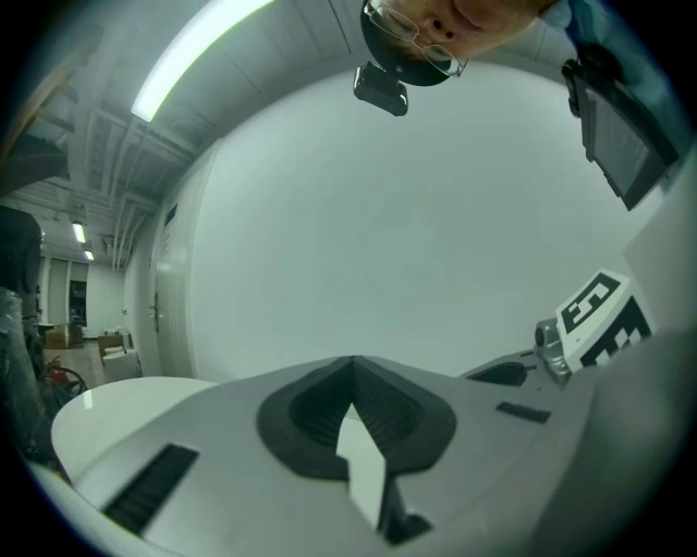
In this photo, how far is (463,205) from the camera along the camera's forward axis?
235 mm

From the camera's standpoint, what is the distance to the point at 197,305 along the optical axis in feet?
1.582

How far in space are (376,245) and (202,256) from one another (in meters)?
0.614

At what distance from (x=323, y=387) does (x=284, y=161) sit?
0.492 meters

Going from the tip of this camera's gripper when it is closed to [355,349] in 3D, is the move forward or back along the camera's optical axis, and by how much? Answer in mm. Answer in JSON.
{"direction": "forward", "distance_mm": 186}

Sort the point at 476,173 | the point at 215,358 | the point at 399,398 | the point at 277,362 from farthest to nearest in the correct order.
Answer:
the point at 215,358 → the point at 277,362 → the point at 476,173 → the point at 399,398

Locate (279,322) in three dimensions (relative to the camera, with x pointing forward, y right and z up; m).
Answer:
(0.354, -0.161, -0.103)

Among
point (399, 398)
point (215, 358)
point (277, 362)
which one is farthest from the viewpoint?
point (215, 358)

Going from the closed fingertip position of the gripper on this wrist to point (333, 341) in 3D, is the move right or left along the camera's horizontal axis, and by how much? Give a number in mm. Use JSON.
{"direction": "left", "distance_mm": 39}

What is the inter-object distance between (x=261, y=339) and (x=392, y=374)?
39.9cm

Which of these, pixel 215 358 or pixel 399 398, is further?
pixel 215 358

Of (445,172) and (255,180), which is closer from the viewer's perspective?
(445,172)

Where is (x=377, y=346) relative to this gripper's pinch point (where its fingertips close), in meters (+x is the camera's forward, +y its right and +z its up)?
(0.173, 0.043, -0.071)

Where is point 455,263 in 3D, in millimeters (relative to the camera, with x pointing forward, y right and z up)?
(241, 174, 23)

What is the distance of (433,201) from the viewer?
9.95 inches

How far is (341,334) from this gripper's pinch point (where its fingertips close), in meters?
0.205

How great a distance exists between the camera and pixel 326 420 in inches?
2.79

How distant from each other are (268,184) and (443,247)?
1.448 ft

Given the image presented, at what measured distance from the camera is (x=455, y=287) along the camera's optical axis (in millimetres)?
240

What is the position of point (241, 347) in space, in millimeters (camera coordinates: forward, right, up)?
(399, -308, -199)

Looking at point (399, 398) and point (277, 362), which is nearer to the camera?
point (399, 398)

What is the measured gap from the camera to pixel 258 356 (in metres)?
0.375

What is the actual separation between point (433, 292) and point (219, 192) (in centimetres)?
72.5

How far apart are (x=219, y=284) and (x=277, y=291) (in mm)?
252

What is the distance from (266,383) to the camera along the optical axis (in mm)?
62

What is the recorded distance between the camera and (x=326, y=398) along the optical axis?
72 mm

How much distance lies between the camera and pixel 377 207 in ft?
0.942
